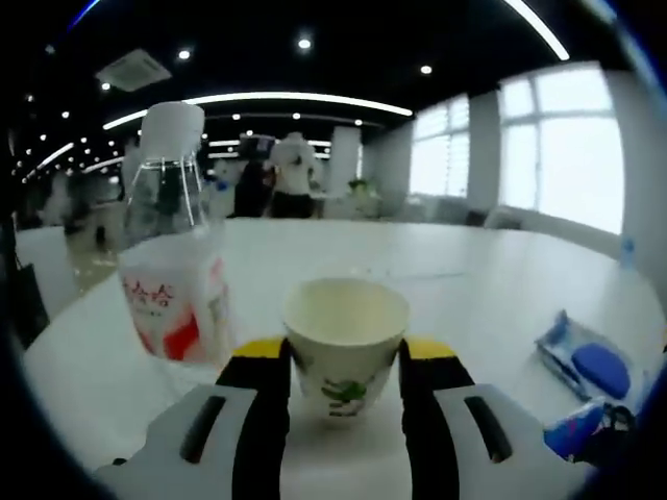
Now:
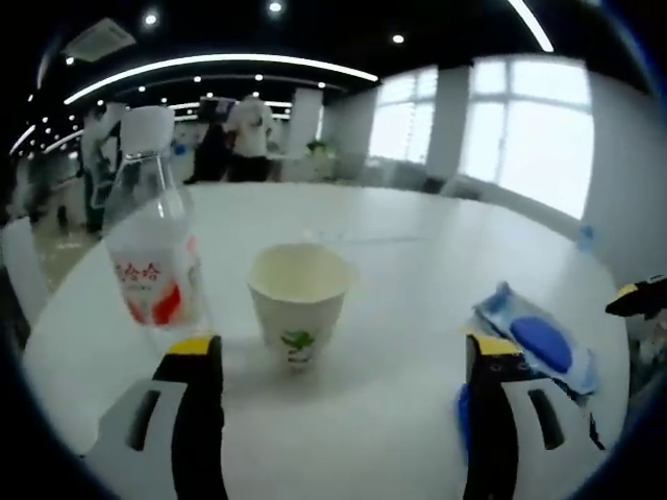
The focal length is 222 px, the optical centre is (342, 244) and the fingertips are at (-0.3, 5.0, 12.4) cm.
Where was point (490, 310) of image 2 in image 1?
[550, 343]
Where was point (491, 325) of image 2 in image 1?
[553, 358]
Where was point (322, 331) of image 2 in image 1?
[375, 380]
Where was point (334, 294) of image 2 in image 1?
[389, 334]
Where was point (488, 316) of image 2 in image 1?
[549, 349]
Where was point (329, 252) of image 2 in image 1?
[379, 285]
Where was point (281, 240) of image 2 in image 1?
[324, 274]
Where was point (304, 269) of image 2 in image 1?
[351, 305]
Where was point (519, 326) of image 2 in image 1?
[580, 355]
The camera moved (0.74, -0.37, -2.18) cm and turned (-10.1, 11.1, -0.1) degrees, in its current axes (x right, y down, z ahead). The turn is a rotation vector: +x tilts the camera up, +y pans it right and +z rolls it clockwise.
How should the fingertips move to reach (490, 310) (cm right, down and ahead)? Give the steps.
Same point in image 1: (550, 343)
Lens distortion: too large to triangulate
Estimated depth ≈ 21.8 cm
Right of the camera ≈ 18.1 cm
Down from the camera ≈ 8.1 cm
Offset = (right, down, depth) − fingertips = (18.1, 8.1, 21.8) − (-0.3, 5.0, 12.4) = (18.4, 3.1, 9.4) cm
Between the fingers? no
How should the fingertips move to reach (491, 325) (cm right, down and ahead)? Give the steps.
Same point in image 1: (553, 358)
Lens distortion: too large to triangulate
Estimated depth ≈ 19.8 cm
Right of the camera ≈ 17.0 cm
Down from the camera ≈ 9.2 cm
Offset = (right, down, depth) − fingertips = (17.0, 9.2, 19.8) − (-0.3, 5.0, 12.4) = (17.3, 4.2, 7.4) cm
Between the fingers? no
